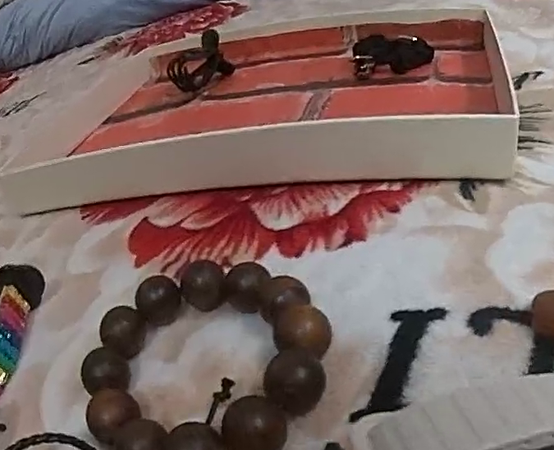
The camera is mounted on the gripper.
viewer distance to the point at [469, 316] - 16.3 centimeters
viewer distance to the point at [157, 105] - 42.9 centimeters
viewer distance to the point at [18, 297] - 23.0 centimeters
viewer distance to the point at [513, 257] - 18.2 centimeters
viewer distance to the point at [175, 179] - 28.1 centimeters
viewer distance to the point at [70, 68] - 78.6 centimeters
